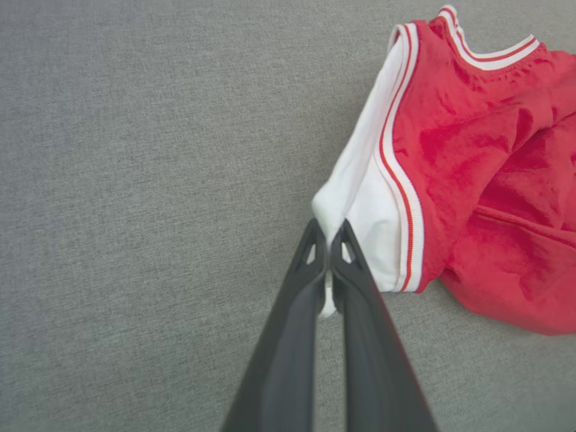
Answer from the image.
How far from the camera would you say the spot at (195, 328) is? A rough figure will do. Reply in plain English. Depth: 17 centimetres.
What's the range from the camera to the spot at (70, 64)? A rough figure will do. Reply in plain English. The depth is 21 centimetres.
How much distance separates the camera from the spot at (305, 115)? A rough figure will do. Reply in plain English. It's about 21 centimetres away.
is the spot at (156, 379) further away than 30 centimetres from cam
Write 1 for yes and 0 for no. 0
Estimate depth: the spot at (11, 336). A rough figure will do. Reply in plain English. 16 centimetres from the camera.
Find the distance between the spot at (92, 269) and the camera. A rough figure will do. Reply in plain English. 17 centimetres, roughly.
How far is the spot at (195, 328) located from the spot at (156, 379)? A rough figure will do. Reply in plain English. Best guess: 3 centimetres.
